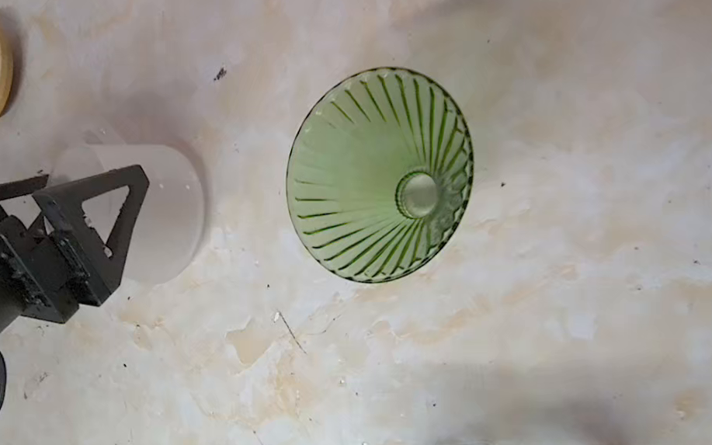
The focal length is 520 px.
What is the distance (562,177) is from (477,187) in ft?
0.144

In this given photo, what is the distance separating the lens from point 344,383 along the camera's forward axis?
1.109ft

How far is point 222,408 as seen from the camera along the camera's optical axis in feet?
1.237

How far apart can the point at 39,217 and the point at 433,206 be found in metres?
0.224

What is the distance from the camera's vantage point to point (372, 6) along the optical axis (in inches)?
14.08

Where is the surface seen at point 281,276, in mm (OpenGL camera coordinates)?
(-55, -37, -367)

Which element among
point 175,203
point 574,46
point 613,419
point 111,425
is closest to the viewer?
point 613,419

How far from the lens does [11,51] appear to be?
51.1 cm

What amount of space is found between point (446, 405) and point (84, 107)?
403 millimetres

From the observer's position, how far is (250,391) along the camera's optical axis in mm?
369

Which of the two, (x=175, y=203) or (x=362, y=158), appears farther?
(x=175, y=203)

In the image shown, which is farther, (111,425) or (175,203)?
(111,425)

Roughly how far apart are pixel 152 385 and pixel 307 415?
15.0cm

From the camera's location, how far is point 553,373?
288 mm

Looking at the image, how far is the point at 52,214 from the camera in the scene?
0.887 ft

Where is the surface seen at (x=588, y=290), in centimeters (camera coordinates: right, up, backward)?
(11.8, -3.5, -28.6)

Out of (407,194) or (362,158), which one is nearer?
(362,158)

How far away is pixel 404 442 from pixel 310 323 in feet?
0.310

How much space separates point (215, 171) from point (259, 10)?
0.373ft

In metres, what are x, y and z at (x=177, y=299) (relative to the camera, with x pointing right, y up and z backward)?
(-0.146, -0.059, -0.405)

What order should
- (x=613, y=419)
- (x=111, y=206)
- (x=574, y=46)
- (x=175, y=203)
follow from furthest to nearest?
(x=175, y=203) → (x=111, y=206) → (x=574, y=46) → (x=613, y=419)

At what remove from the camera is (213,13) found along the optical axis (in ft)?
1.362

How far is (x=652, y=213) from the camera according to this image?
0.278 m
